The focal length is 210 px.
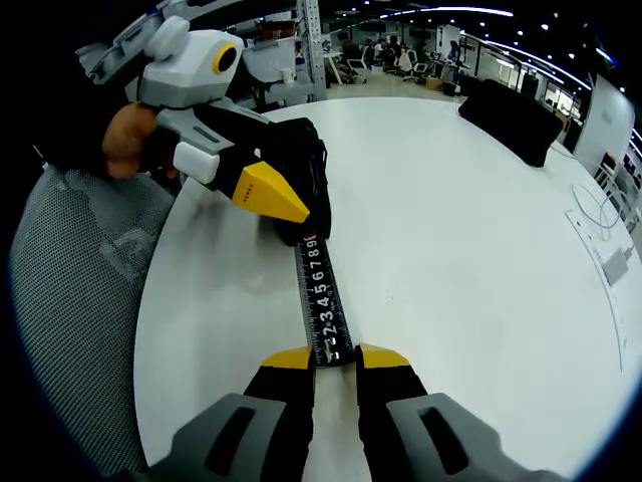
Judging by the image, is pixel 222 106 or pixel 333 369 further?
pixel 222 106

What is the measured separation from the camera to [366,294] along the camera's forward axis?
0.144 m

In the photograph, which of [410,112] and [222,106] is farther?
[410,112]

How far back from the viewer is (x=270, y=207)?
130mm

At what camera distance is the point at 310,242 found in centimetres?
16.0

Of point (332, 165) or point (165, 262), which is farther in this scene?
point (332, 165)

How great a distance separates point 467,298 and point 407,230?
0.251ft

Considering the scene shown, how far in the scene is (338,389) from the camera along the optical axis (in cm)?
10.8

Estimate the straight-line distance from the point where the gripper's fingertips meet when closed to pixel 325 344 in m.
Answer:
0.015

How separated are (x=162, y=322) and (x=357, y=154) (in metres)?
0.285

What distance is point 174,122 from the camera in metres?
0.105

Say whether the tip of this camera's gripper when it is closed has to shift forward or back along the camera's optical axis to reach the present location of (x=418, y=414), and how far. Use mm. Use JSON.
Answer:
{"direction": "back", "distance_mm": 78}

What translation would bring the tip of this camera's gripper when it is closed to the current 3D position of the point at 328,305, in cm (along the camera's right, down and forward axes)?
(-0.4, -2.6, 0.2)

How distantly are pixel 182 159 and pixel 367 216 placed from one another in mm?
156

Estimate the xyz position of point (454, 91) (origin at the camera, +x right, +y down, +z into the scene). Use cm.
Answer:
(255.6, -314.7, 289.2)

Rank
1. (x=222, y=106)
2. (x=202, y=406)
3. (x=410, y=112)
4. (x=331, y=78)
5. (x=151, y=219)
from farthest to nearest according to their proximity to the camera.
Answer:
(x=331, y=78) → (x=410, y=112) → (x=151, y=219) → (x=222, y=106) → (x=202, y=406)

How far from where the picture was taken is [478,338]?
113 millimetres

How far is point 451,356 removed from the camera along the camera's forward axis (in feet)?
0.361

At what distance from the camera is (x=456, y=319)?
0.408 feet

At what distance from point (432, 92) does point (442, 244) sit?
4409mm

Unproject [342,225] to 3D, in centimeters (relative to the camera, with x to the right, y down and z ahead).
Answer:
(1.2, -1.8, 18.2)

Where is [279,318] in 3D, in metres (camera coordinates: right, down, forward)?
(-0.034, 0.049, 0.138)

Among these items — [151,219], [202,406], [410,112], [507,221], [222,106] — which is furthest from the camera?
[410,112]

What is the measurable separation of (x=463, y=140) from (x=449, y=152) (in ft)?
0.251

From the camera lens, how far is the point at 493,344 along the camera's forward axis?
10.8 centimetres

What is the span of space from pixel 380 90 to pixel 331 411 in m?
3.956

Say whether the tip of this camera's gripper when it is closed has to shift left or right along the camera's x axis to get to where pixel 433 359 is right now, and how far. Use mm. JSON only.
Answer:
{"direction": "right", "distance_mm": 63}
